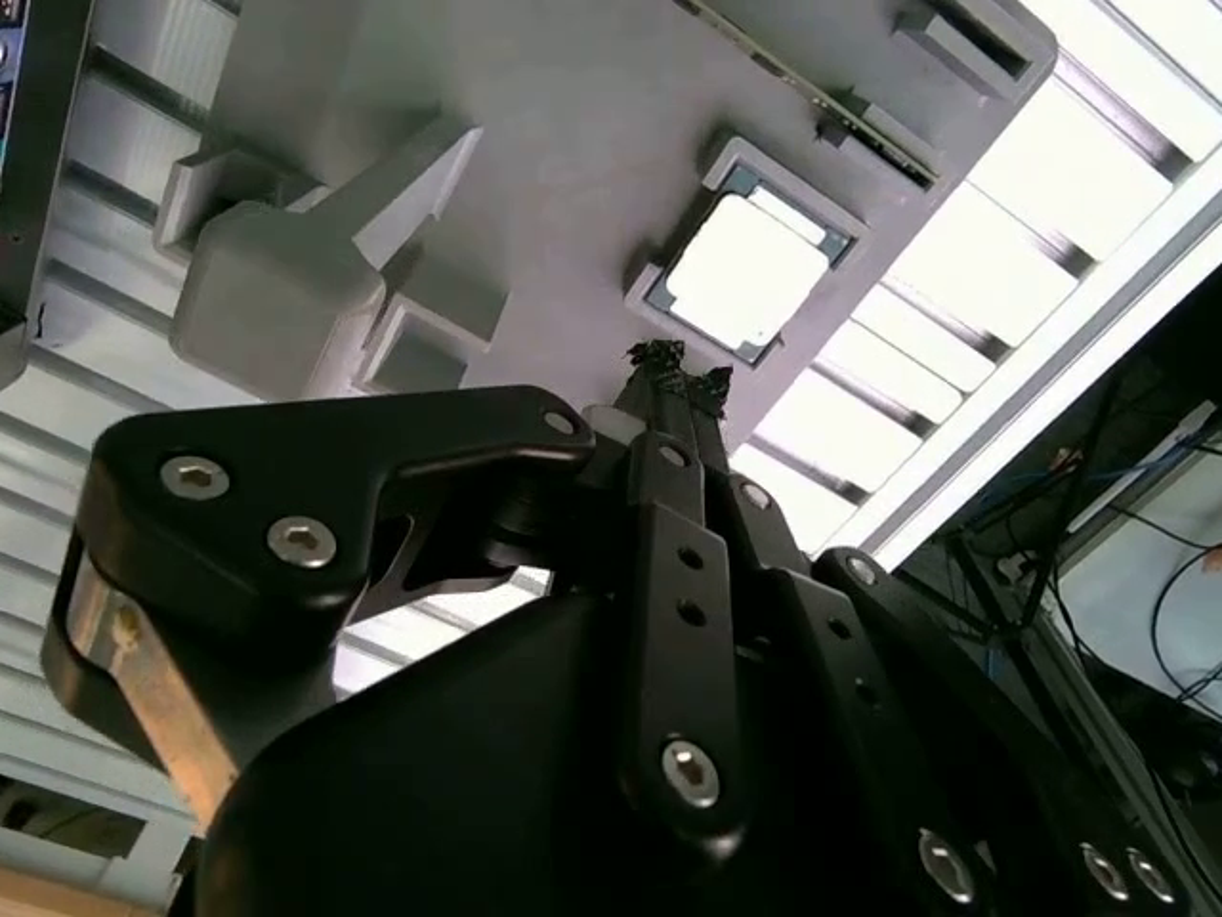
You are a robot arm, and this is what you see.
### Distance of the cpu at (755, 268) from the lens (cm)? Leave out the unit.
24.9

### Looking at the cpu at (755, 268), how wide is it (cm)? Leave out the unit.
4.4

